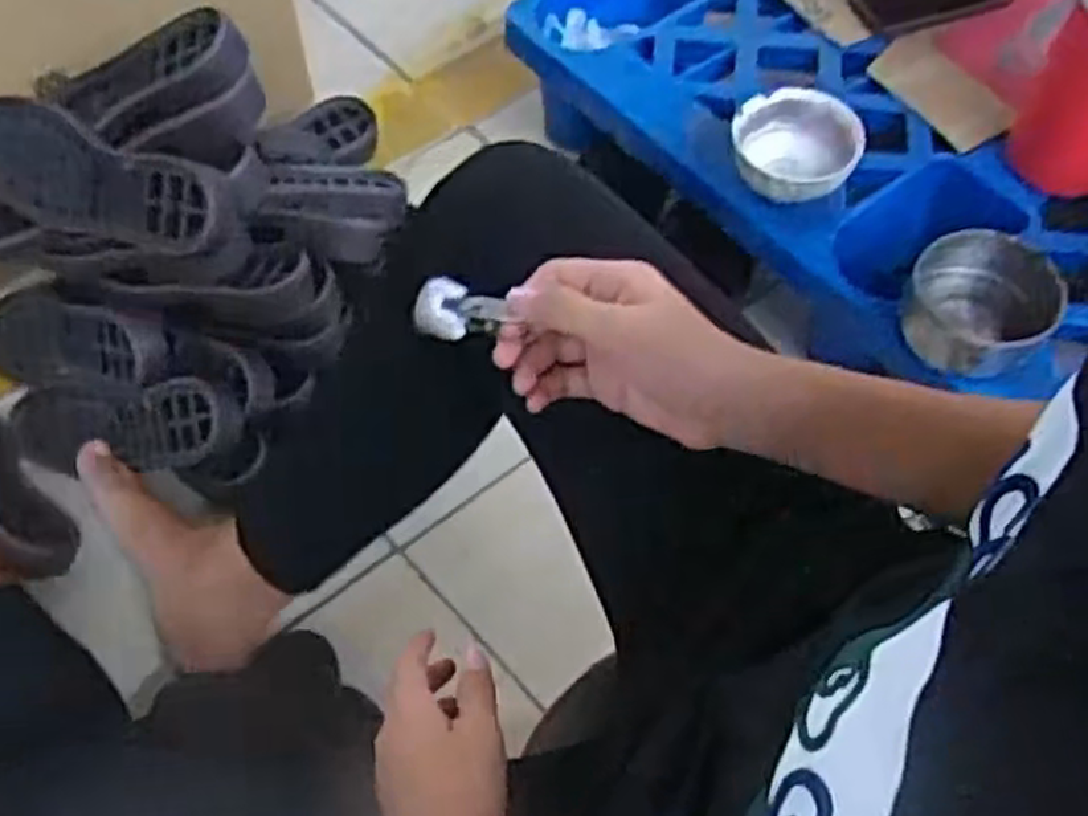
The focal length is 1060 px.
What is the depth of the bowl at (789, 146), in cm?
98.8
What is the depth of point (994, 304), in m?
0.88
